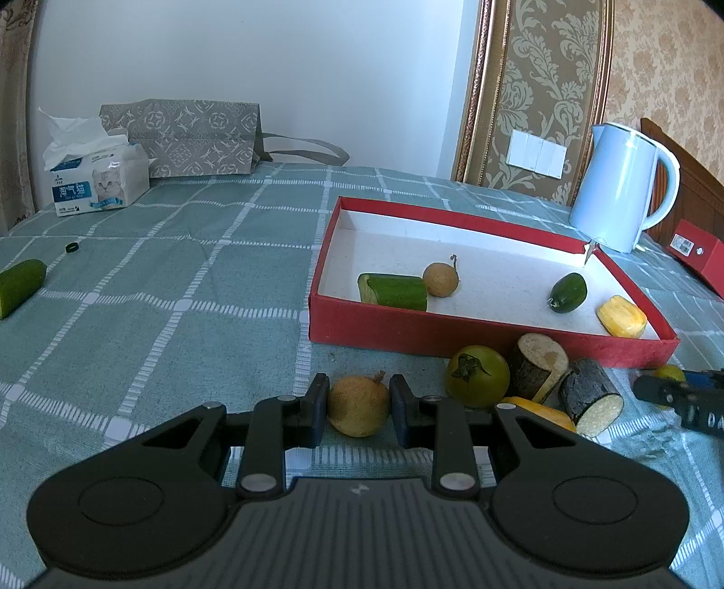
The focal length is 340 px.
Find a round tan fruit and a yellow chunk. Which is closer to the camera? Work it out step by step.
Round tan fruit: pixel (359, 410), depth ≈ 13.2 cm
Yellow chunk: pixel (621, 316), depth ≈ 23.8 cm
Comparison: 13.2 < 23.8
Closer: round tan fruit
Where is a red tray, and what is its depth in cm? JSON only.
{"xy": [453, 333], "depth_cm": 18.9}
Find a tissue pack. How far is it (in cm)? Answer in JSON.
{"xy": [97, 181], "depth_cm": 32.1}
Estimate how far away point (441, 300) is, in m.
0.256
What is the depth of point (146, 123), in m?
0.402
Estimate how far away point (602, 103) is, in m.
0.616
